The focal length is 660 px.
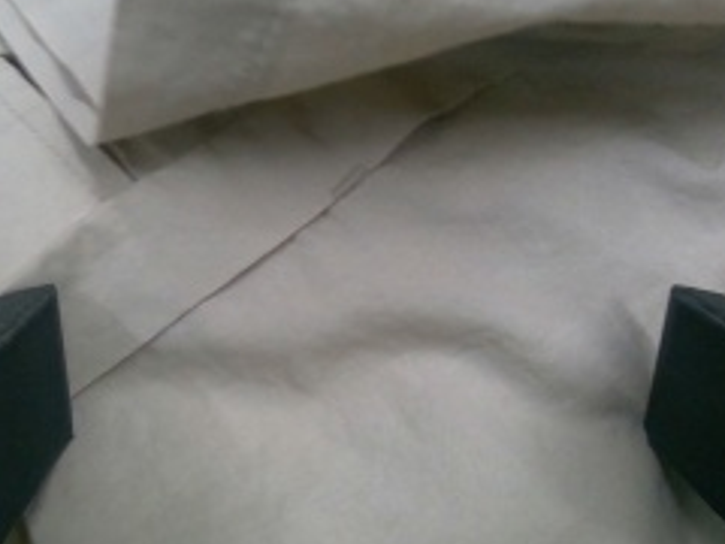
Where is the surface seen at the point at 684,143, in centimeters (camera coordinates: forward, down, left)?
(12.9, -2.4, -6.0)

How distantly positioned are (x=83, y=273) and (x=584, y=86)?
0.340ft

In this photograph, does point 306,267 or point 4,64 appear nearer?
point 306,267

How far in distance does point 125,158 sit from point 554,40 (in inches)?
3.56

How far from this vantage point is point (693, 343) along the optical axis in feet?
0.281

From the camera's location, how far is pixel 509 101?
13.7 cm

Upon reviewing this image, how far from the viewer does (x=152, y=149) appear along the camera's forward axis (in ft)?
0.379

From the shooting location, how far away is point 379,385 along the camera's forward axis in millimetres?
99

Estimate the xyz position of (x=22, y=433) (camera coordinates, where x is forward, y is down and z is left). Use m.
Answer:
(0.071, 0.019, 0.039)

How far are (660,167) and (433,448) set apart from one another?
0.224 feet

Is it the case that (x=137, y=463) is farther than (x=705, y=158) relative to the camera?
No

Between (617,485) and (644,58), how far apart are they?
0.295 feet

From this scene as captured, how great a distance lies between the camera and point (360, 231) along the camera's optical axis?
0.366ft

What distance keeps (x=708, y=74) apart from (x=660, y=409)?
82mm

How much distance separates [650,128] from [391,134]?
50mm

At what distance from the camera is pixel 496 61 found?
0.138 m

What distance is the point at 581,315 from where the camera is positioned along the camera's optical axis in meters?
0.105

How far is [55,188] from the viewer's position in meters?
0.108

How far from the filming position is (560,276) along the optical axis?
0.108 meters

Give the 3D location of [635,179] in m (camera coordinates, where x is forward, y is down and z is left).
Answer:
(0.122, -0.016, -0.048)

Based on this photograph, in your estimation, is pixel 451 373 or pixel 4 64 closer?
pixel 451 373
